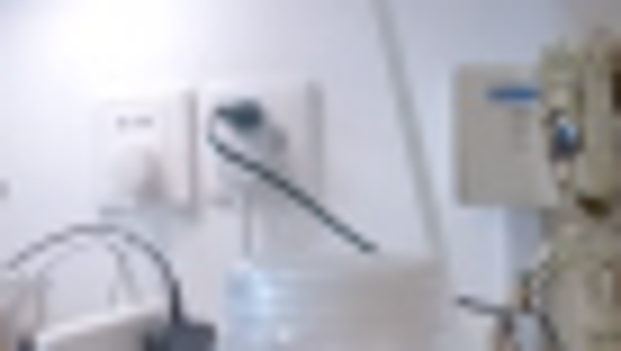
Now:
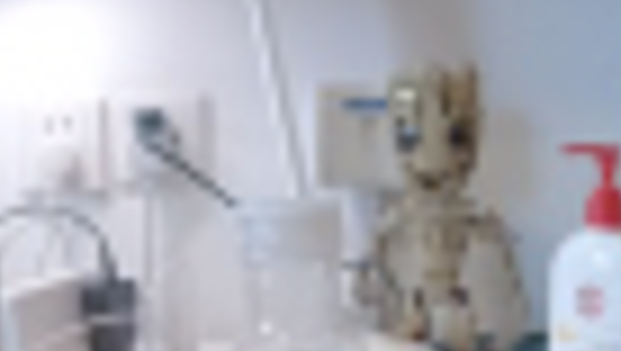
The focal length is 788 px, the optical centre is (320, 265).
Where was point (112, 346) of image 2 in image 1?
out of view
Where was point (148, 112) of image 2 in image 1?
[241, 106]
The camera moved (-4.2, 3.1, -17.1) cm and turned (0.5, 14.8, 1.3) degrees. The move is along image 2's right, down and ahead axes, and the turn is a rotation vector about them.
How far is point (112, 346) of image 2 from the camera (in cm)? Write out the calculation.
Same point in image 1: out of view, so can't triangulate
Depth by eye ≈ 61.9 cm
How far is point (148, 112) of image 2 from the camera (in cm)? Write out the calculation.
Same point in image 1: (241, 106)
Lens distortion: small
Corrected for the turn = (241, 106) rotated by (-0.5, -14.8, -1.3) degrees = (21, 108)
Disparity in x = 21 - 148 = -127 px
Pixels from centre = 21 - 320 = -299 px
Depth = (focal length · move right - pixels from centre · move ahead) / disparity = (788 · (-4.2) - (-299) · (-17.1)) / (-127) = (-3309.6 - 5112.9) / (-127) = -8422.5 / (-127) = 66.3 cm
